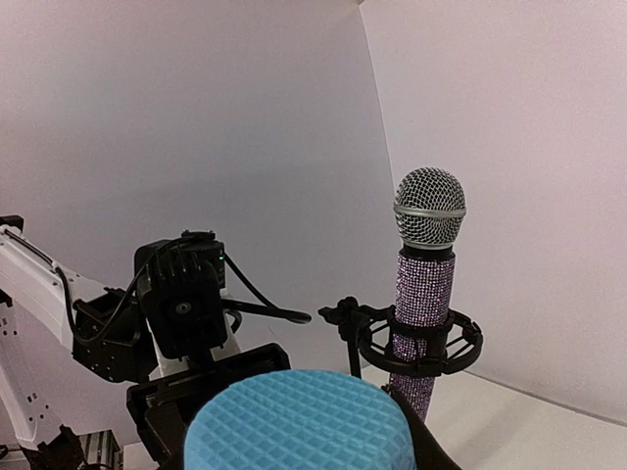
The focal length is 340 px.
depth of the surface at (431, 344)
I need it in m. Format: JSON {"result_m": 0.223}
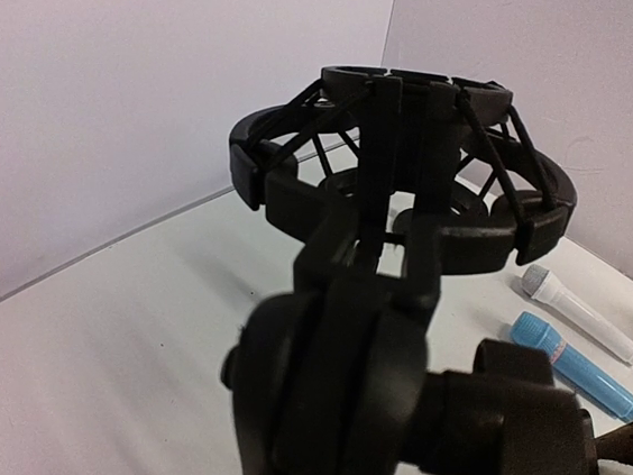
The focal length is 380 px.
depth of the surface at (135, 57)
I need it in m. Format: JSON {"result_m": 0.405}
